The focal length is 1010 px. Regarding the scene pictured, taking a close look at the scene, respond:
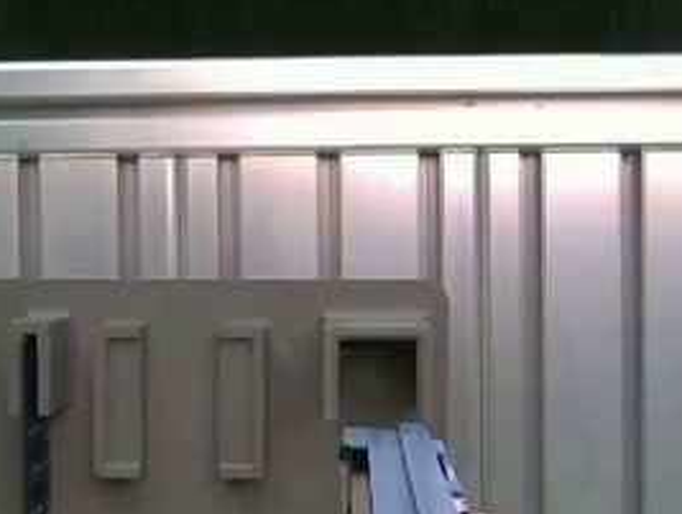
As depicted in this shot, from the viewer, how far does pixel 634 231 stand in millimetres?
399

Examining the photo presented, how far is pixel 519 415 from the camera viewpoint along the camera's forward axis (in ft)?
1.316

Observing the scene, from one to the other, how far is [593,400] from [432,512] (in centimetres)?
22.2

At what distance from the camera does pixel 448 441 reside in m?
0.401

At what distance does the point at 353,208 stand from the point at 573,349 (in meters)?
0.103

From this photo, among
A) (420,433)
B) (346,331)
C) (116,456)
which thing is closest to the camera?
(420,433)

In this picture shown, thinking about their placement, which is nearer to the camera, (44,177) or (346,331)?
(346,331)

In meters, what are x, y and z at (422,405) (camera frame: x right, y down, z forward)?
(0.029, 0.052, 0.358)

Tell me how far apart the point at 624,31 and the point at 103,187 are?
953mm

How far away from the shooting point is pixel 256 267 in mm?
400

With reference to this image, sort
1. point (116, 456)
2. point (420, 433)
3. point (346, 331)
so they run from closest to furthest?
point (420, 433) < point (346, 331) < point (116, 456)

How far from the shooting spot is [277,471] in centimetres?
39.2

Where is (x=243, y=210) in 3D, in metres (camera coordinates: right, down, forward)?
(-0.038, -0.018, 0.400)

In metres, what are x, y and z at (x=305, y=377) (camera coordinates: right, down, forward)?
(-0.014, 0.046, 0.391)

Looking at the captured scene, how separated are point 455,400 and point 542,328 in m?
0.045

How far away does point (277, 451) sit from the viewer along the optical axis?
392 mm

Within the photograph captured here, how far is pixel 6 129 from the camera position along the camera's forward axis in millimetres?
400

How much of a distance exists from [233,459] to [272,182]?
0.353 ft

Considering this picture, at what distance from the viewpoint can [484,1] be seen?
1212 millimetres

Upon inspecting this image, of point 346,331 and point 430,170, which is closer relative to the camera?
point 346,331

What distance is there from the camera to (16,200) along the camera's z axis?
15.78 inches

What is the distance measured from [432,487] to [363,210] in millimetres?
202

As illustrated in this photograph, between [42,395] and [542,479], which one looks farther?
[542,479]
